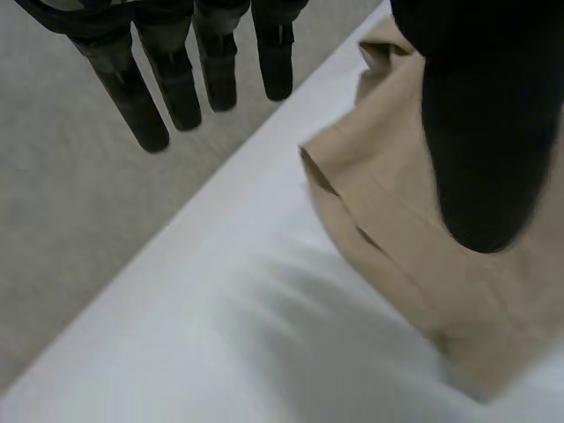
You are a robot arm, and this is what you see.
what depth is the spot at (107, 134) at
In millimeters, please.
approximately 533 mm
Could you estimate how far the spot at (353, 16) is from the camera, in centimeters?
approximately 77.1 cm
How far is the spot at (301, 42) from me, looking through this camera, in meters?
approximately 0.704 m
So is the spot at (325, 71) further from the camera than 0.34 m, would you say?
yes
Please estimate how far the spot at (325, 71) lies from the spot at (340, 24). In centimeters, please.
approximately 16.0 cm
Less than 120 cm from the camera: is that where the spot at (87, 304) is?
yes
